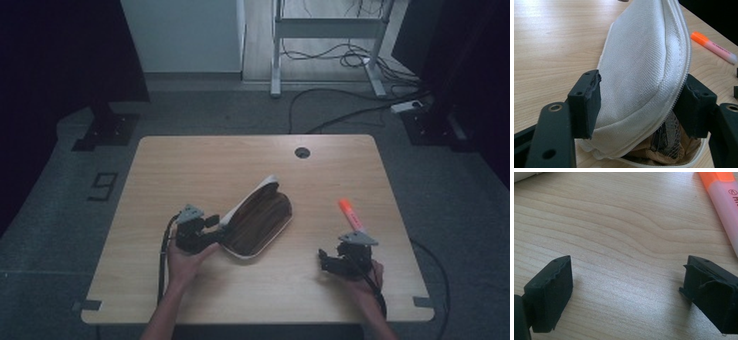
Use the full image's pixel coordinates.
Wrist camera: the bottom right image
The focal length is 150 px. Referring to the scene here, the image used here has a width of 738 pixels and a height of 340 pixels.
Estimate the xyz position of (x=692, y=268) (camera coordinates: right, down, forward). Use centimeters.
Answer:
(3.5, 0.7, 8.3)

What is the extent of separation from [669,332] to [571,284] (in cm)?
6.7

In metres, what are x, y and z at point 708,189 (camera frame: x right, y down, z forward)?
(0.079, -0.064, 0.150)

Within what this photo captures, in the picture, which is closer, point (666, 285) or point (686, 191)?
point (666, 285)

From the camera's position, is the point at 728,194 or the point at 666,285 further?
the point at 728,194

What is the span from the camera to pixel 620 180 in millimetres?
160

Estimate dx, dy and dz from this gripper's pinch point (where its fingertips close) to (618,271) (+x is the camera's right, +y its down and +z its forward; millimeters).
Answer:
(-6, 4, -3)

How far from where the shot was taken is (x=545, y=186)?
15.0cm

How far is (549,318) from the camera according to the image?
61mm

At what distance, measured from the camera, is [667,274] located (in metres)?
0.11

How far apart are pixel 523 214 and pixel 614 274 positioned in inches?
3.97

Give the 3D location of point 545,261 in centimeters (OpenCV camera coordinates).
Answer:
(-6.0, 0.4, 10.9)

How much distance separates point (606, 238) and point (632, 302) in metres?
0.06

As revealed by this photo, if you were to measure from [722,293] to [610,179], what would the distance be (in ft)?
0.48

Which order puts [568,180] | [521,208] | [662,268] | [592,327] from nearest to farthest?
[592,327], [662,268], [521,208], [568,180]

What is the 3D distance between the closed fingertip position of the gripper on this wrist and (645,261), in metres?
0.01

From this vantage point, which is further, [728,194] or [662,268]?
[728,194]

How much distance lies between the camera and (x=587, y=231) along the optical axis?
4.94 inches

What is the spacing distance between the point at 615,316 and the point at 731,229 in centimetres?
11.0

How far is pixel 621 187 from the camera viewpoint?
0.15 metres

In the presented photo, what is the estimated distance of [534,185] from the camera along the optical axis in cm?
15.0

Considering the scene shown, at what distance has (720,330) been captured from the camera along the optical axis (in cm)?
6.7

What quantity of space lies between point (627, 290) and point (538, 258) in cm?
7.1

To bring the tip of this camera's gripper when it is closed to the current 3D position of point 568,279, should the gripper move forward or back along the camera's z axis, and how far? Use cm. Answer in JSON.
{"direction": "back", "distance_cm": 3.1}

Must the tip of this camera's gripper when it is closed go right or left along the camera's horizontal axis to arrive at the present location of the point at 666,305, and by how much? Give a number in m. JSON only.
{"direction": "right", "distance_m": 0.025}

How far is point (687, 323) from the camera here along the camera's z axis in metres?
0.10

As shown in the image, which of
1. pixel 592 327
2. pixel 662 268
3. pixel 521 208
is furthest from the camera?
pixel 521 208
